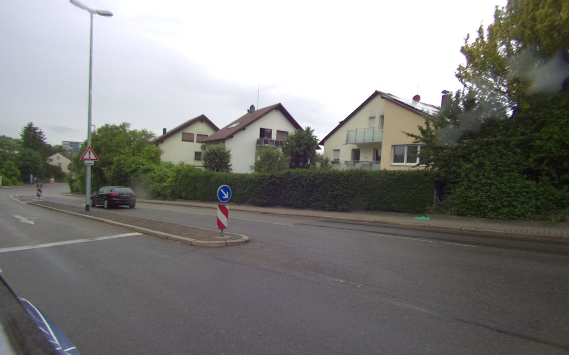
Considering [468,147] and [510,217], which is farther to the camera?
[468,147]

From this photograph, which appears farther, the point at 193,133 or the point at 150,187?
the point at 193,133

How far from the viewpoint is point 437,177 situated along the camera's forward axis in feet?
42.1

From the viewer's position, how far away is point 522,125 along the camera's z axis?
35.5 feet

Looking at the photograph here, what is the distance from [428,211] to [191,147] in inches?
1676

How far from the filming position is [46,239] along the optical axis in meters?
8.34

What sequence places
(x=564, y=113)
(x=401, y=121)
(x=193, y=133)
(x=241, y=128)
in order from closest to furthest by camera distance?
(x=564, y=113), (x=401, y=121), (x=241, y=128), (x=193, y=133)

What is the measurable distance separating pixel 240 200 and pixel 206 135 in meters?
32.1

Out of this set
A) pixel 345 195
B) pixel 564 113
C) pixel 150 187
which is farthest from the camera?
pixel 150 187

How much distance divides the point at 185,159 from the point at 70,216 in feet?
115

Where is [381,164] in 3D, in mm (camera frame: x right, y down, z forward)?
(8020, -932, 23421)

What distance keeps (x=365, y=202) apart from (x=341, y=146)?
51.7 feet

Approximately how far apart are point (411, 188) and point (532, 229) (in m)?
4.42

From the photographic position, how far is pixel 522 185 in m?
10.7

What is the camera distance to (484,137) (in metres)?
11.5

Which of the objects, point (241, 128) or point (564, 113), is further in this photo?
point (241, 128)

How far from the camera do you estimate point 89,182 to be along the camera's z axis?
147 ft

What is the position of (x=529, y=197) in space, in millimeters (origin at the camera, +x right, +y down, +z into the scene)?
(9000, 749, 10683)

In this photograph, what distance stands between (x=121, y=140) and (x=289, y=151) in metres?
22.1

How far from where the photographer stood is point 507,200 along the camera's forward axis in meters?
11.0

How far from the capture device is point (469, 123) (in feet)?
39.1

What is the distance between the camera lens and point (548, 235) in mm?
8851

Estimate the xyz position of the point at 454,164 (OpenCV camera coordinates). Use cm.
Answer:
(728, -50, 1235)
